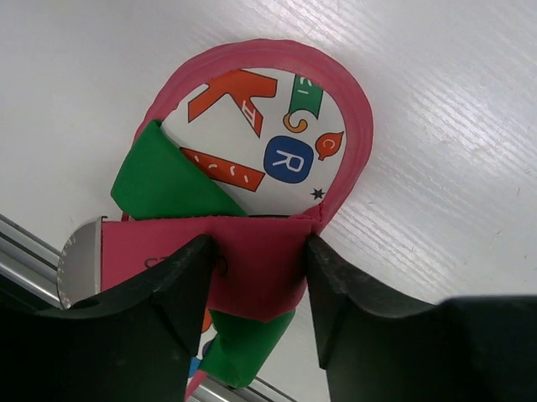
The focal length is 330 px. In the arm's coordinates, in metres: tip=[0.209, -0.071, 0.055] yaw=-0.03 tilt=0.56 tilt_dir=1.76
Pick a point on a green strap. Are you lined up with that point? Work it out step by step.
Green strap: pixel (243, 343)
Spot straight below the gripper: (258, 241)
Error right in the picture ≈ -0.007 m
Error up in the picture ≈ -0.049 m
Picture right, in the arm's axes = (cos(yaw), sin(yaw)) = (cos(-0.03), sin(-0.03)) = (1.000, -0.030)
Picture up, in the arm's axes = (-sin(yaw), cos(yaw)) = (0.030, 1.000)
Move = error right × picture right + error up × picture up = -0.007 × (1.000, -0.030) + (-0.049) × (0.030, 1.000) = (-0.008, -0.049) m
New position = tip + move = (0.209, -0.071) + (-0.008, -0.049) = (0.201, -0.120) m
Distance to move = √((-0.008)² + (-0.049)²) = 0.050 m
Lined up (within 0.02 m)? 0.050 ≥ 0.02, so no
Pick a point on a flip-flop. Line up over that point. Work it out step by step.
Flip-flop: pixel (250, 151)
Spot straight below the gripper: (258, 241)
Error right in the picture ≈ -0.005 m
Error up in the picture ≈ 0.039 m
Picture right, in the arm's axes = (cos(yaw), sin(yaw)) = (cos(-0.03), sin(-0.03)) = (1.000, -0.030)
Picture up, in the arm's axes = (-sin(yaw), cos(yaw)) = (0.030, 1.000)
Move = error right × picture right + error up × picture up = -0.005 × (1.000, -0.030) + 0.039 × (0.030, 1.000) = (-0.004, 0.039) m
New position = tip + move = (0.209, -0.071) + (-0.004, 0.039) = (0.205, -0.032) m
Distance to move = √((-0.004)² + 0.039²) = 0.039 m
Lined up before the move (within 0.02 m)? 0.039 ≥ 0.02, so no
